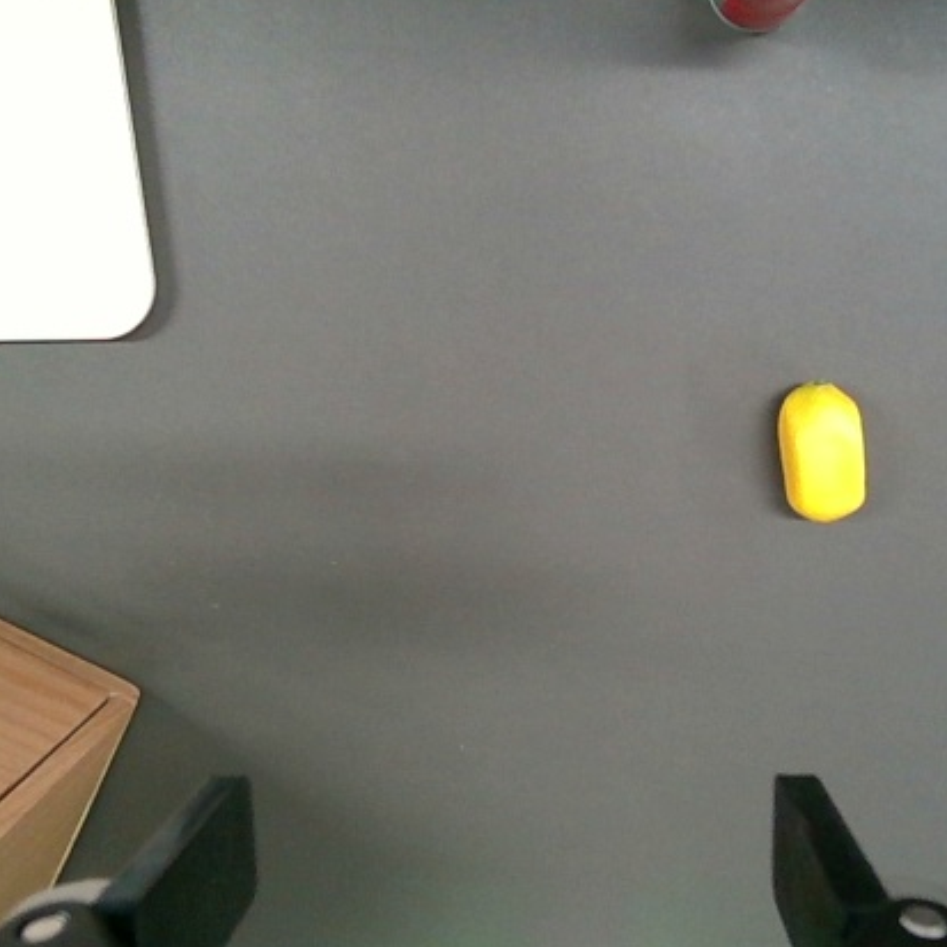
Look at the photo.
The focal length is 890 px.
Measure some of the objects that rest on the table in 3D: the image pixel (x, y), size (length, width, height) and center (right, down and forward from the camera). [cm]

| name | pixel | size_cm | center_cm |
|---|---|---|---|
| yellow oblong object | [822, 441] | [7.6, 4.5, 4.4] | [19.9, -1.4, 49.9] |

